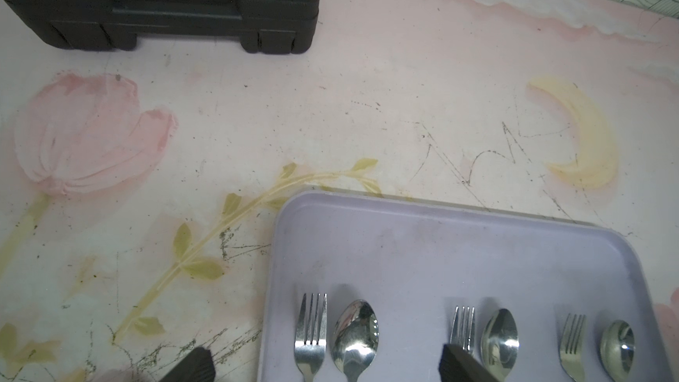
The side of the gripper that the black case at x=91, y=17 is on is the left.
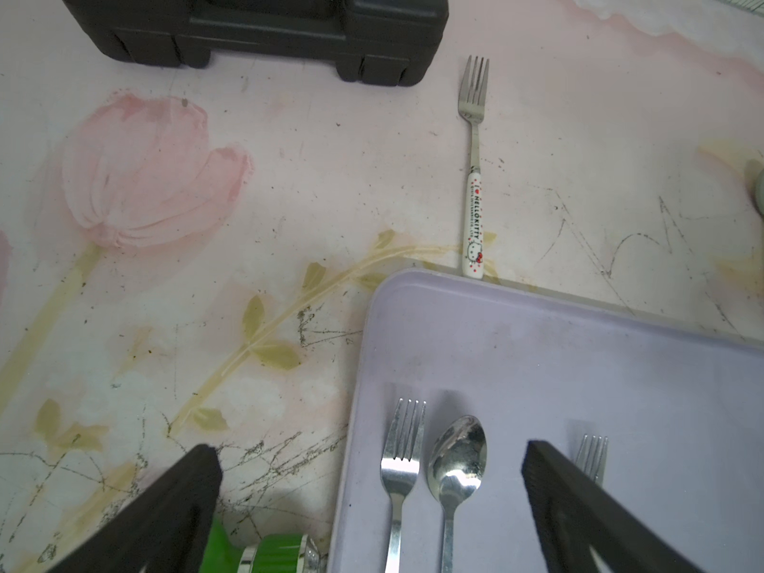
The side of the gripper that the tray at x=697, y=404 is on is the right.
